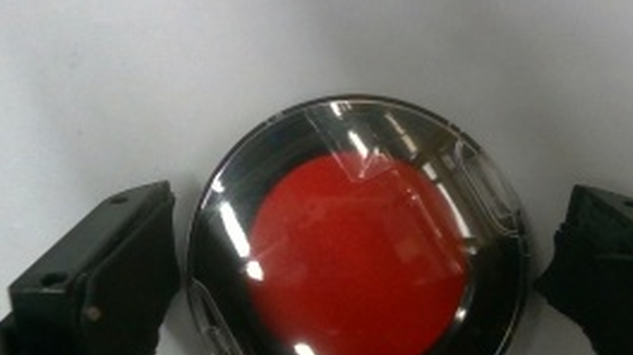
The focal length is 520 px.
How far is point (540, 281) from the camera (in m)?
0.100
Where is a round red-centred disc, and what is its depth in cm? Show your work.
Location: (358, 257)
Opposite edges: (250, 263), (466, 263)
Span in pixels = 466 - 250 = 216 px
Real span ≈ 3.9 cm
Distance from the camera = focal length · real span / span in pixels = 520 · 3.9 / 216 = 9.4 cm
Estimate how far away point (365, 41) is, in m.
0.105
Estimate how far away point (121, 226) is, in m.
0.073
